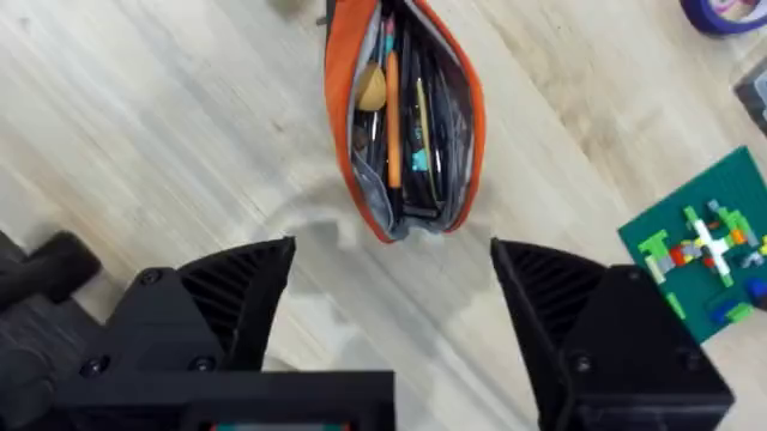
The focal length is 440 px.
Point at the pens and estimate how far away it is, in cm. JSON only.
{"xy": [392, 115], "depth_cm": 37.1}
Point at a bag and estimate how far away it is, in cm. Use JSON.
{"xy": [340, 84], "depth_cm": 31.1}
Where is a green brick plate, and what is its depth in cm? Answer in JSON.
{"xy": [701, 244], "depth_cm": 43.9}
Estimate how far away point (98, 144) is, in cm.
38.1
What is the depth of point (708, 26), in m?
0.420
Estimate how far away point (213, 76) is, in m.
0.385
